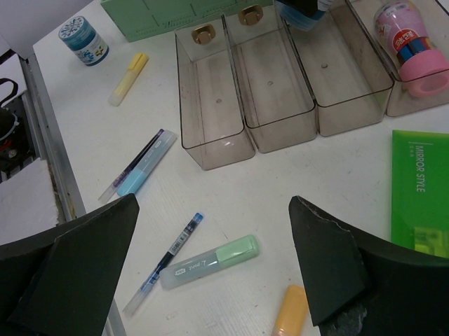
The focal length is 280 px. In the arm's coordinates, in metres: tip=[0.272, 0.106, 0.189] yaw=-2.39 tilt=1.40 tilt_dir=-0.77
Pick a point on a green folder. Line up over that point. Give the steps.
Green folder: at (421, 190)
Where the gripper would land: (265, 263)
Gap right in the image ≈ 0.162 m
Gap up in the image ≈ 0.058 m
Image right, in the arm's axes = (cos(yaw), sin(yaw)) = (cos(-2.39), sin(-2.39)) = (-0.731, -0.683)
Image up, in the arm's axes = (-sin(yaw), cos(yaw)) = (0.683, -0.731)
Move = gap right × image right + gap up × image up = 0.162 × (-0.731, -0.683) + 0.058 × (0.683, -0.731) = (-0.079, -0.153) m
New position = tip + move = (0.272, 0.106) + (-0.079, -0.153) = (0.193, -0.047) m
Distance to move = √((-0.079)² + (-0.153)²) = 0.172 m
Lined up to begin with (within 0.02 m)? 0.172 ≥ 0.02, so no
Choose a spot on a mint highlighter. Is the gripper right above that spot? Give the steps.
Mint highlighter: at (211, 262)
Where the gripper would land: (265, 263)
Gap right in the image ≈ -0.057 m
Gap up in the image ≈ 0.002 m
Image right, in the arm's axes = (cos(yaw), sin(yaw)) = (cos(-2.39), sin(-2.39)) = (-0.731, -0.683)
Image up, in the arm's axes = (-sin(yaw), cos(yaw)) = (0.683, -0.731)
Move = gap right × image right + gap up × image up = -0.057 × (-0.731, -0.683) + 0.002 × (0.683, -0.731) = (0.043, 0.037) m
New position = tip + move = (0.272, 0.106) + (0.043, 0.037) = (0.315, 0.143) m
Distance to move = √(0.043² + 0.037²) = 0.057 m
Lined up (within 0.02 m)? 0.057 ≥ 0.02, so no
